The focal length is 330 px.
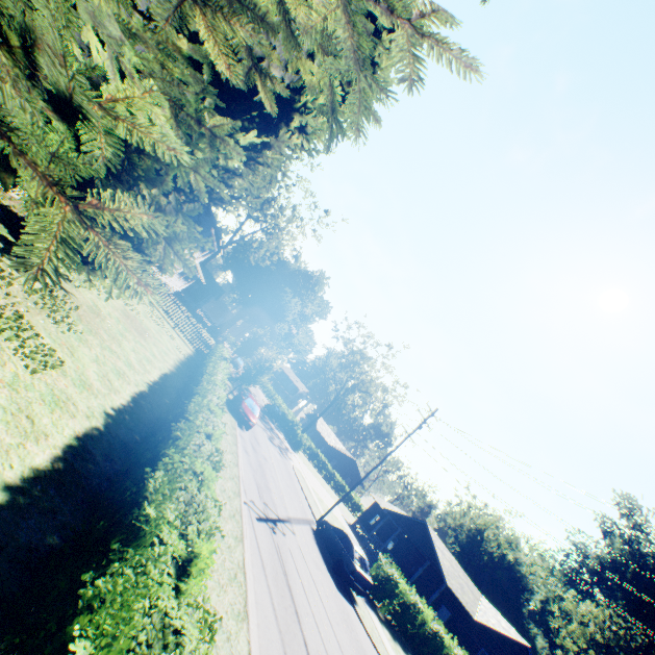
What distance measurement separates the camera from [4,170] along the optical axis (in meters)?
3.40

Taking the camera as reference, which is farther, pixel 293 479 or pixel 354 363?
pixel 354 363

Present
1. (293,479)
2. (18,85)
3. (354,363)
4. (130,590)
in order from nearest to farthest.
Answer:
1. (18,85)
2. (130,590)
3. (293,479)
4. (354,363)

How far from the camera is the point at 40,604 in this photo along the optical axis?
3.53m

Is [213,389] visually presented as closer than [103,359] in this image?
No

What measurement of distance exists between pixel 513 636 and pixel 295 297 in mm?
59707

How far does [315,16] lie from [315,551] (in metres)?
19.9

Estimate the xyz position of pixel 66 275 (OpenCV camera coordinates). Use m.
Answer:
(-9.96, -1.98, 12.70)

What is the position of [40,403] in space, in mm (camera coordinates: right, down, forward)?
(-5426, 1436, 6282)

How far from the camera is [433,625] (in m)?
21.8

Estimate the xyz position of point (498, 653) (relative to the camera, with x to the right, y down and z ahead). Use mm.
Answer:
(14480, 27688, 28146)

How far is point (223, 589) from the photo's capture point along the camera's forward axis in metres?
7.13

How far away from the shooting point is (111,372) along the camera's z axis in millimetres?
10194

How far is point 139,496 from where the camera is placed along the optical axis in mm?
4342

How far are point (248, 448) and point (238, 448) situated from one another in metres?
2.86

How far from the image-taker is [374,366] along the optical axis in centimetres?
5281

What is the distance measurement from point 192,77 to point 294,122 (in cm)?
866

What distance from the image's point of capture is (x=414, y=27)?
2.94m

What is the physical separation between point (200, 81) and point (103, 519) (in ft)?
18.5

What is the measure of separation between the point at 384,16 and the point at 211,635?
18.8 feet

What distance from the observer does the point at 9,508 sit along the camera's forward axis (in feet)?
14.2

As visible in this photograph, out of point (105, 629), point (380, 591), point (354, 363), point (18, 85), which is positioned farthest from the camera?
point (354, 363)

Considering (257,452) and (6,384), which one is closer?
(6,384)
